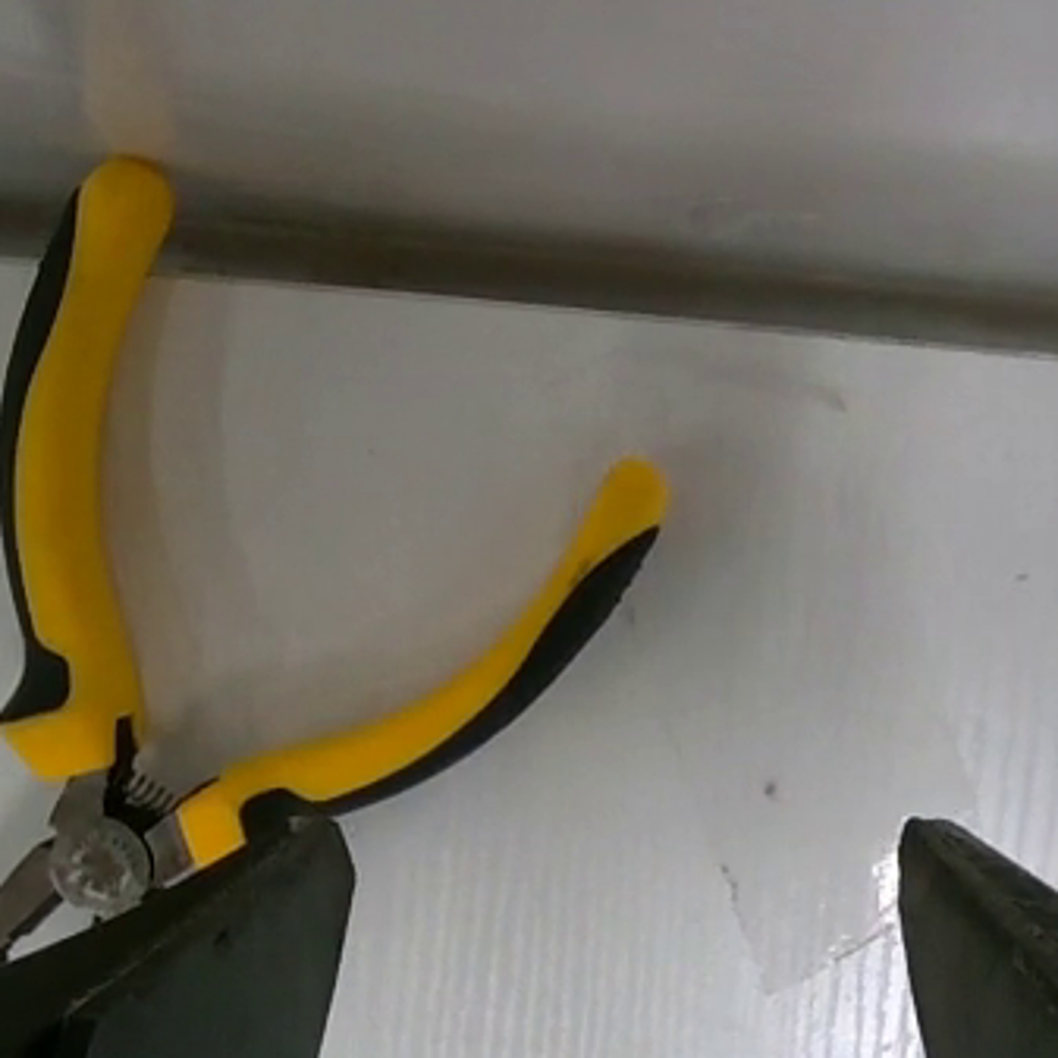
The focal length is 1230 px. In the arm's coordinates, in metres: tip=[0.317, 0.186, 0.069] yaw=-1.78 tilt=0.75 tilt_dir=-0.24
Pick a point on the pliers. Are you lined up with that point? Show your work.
Pliers: pixel (127, 836)
Going straight down, the gripper lands at: (619, 753)
Gap right in the image: about -0.079 m
Gap up in the image: about -0.010 m
Image right, in the arm's axes = (cos(yaw), sin(yaw)) = (cos(-1.78), sin(-1.78)) = (-0.208, -0.978)
Image up, in the arm's axes = (-sin(yaw), cos(yaw)) = (0.978, -0.208)
Move = gap right * image right + gap up * image up = -0.079 * (-0.208, -0.978) + (-0.010) * (0.978, -0.208) = (0.007, 0.079) m
Target = tip + move = (0.317, 0.186) + (0.007, 0.079) = (0.324, 0.265) m
Length of the move = sqrt(0.007^2 + 0.079^2) = 0.079 m
Lined up (within 0.02 m)? 0.079 >= 0.02, so no
